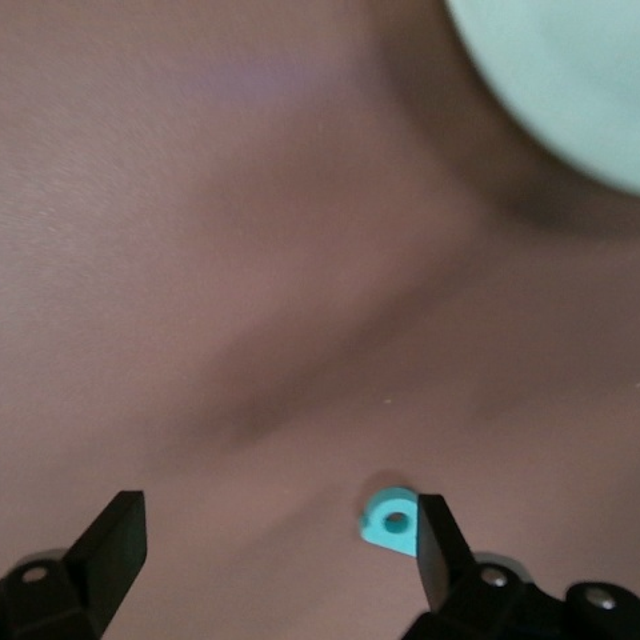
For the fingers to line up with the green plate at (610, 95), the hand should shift 10.9 centimetres to the right.
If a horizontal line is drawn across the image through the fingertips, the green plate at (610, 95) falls above it.
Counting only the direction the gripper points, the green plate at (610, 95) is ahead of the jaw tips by 2.2 centimetres.
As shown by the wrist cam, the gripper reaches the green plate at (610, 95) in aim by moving up.
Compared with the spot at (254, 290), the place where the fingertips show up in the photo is lower.
